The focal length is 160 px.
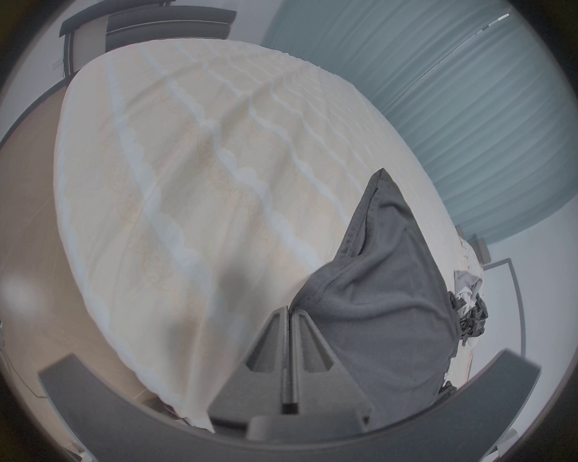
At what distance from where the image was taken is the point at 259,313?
97 mm

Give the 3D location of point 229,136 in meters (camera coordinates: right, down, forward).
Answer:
(-0.056, -0.091, 0.132)

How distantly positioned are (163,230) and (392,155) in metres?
0.59

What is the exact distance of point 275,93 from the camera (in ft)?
0.68

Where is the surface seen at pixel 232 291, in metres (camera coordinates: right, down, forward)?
(-0.036, 0.039, 0.094)

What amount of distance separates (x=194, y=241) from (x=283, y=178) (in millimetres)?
97

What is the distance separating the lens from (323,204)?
0.16 m

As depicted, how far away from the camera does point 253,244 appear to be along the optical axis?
0.11 metres

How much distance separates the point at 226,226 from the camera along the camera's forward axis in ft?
0.35

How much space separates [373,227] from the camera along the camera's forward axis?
18.9cm

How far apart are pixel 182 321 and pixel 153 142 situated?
139mm

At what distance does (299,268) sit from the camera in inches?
4.85

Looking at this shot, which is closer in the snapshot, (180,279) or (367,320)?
(180,279)

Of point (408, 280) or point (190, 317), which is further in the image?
point (408, 280)

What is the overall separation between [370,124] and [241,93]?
1.577 ft

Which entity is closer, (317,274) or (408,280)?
(317,274)

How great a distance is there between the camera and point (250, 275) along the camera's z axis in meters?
0.10

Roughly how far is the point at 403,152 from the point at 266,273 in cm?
85.8

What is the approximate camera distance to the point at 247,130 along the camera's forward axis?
0.475 ft

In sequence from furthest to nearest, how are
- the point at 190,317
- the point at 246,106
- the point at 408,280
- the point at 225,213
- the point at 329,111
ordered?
1. the point at 329,111
2. the point at 408,280
3. the point at 246,106
4. the point at 225,213
5. the point at 190,317

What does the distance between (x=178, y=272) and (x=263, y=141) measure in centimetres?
14.5

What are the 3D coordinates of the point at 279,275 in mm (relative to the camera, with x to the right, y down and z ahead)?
(-6, 33, 113)

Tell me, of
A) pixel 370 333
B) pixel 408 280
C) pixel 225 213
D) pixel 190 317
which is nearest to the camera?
pixel 190 317
